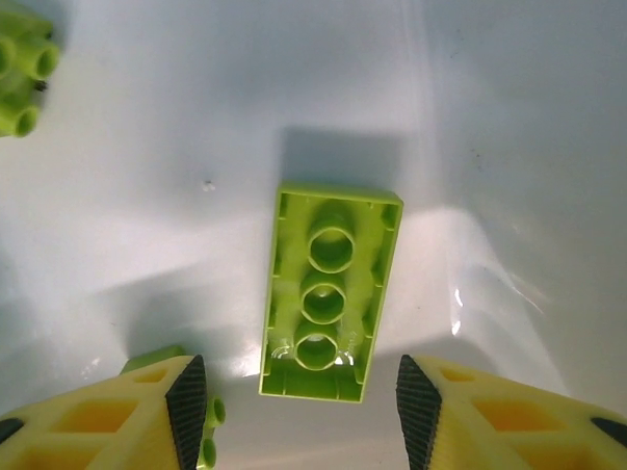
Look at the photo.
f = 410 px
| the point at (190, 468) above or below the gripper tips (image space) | below |
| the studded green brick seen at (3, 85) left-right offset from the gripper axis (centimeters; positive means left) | 6.8 |
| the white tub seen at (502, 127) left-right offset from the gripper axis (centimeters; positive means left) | -5.3 |
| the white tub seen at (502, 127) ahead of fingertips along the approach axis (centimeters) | 3.9 |
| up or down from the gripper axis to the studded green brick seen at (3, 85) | up |
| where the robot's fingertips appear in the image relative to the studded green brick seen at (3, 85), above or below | below |
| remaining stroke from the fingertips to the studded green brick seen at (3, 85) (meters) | 0.027 |
